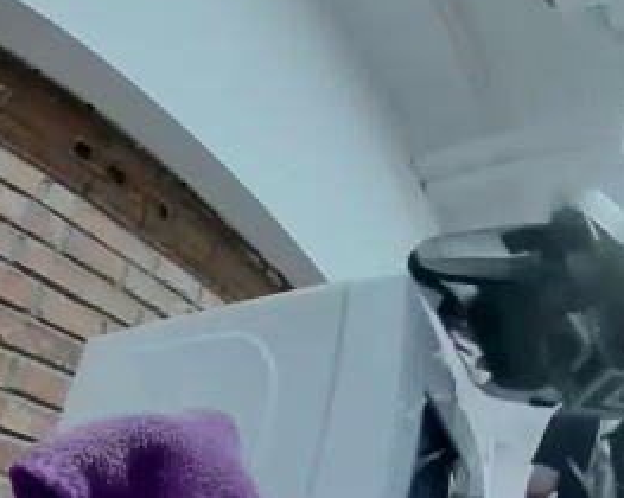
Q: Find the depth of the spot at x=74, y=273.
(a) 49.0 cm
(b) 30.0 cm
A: (a) 49.0 cm
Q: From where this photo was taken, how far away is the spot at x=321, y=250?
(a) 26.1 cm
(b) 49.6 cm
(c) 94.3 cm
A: (c) 94.3 cm
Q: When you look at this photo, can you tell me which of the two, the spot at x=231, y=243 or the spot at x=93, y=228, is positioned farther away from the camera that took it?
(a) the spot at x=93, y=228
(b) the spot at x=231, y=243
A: (b) the spot at x=231, y=243
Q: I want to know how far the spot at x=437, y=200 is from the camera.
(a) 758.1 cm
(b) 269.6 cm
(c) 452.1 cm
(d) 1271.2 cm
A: (b) 269.6 cm
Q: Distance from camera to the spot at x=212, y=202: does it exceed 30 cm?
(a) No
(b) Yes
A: (b) Yes
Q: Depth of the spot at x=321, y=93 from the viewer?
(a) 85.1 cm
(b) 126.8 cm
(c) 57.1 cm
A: (b) 126.8 cm
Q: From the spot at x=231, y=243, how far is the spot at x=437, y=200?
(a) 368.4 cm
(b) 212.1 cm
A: (b) 212.1 cm
